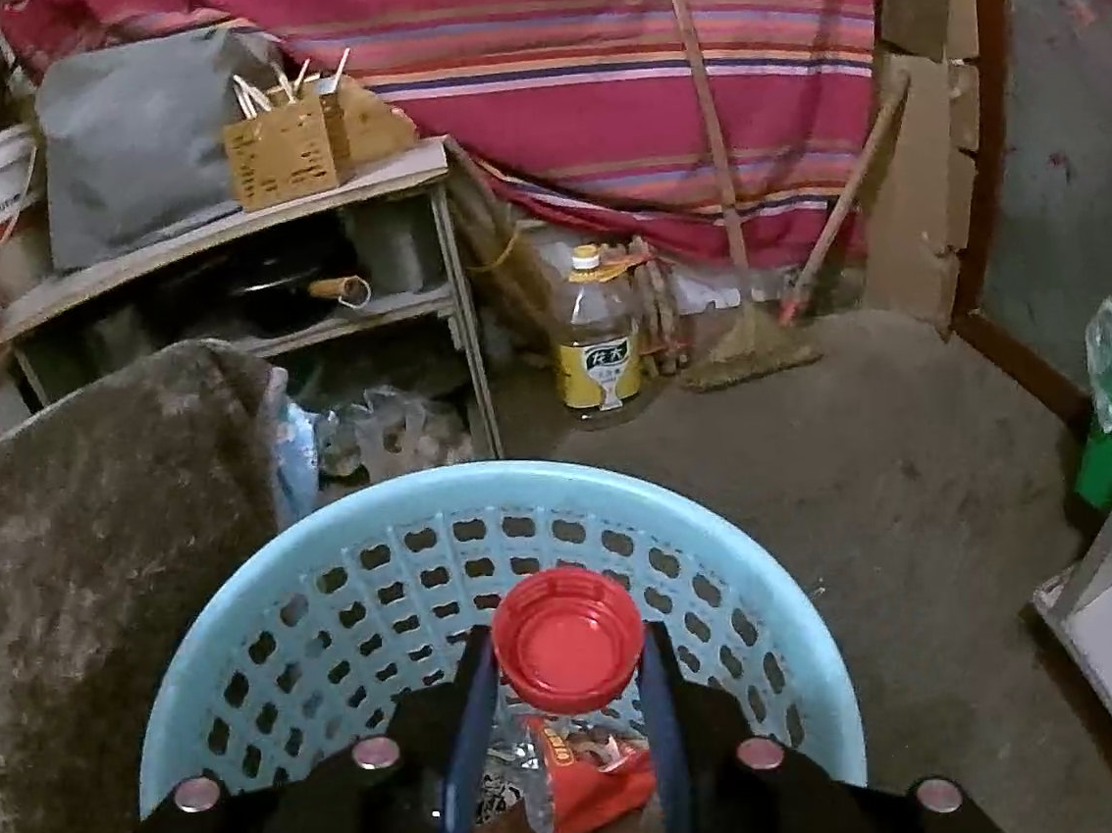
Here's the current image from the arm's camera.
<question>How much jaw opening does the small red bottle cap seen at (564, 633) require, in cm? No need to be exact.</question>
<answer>3</answer>
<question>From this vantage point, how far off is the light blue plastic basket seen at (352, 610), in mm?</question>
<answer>278</answer>
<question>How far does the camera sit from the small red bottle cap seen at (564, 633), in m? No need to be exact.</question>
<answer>0.12</answer>
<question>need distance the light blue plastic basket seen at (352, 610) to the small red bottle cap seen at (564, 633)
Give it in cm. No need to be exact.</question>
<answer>19</answer>
